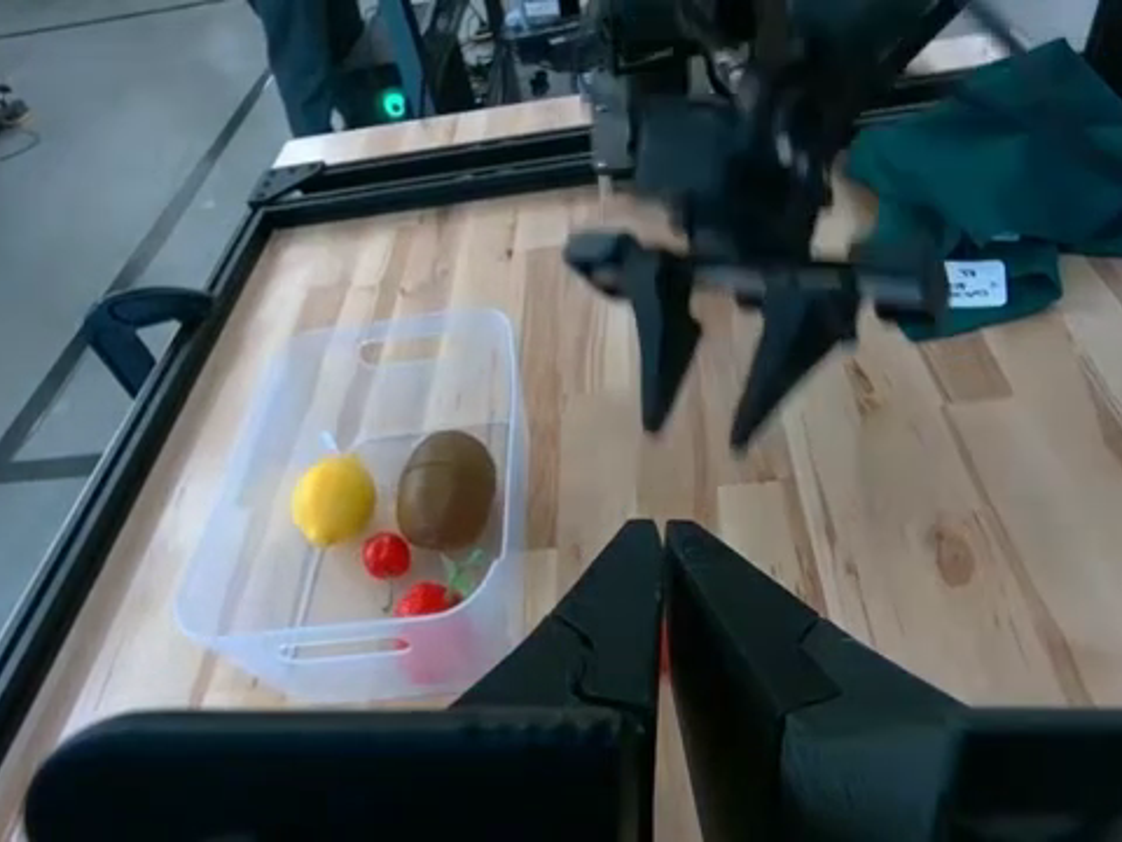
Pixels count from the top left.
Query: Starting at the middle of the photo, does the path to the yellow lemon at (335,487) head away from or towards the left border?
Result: towards
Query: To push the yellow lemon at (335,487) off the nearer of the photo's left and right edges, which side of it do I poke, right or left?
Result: right
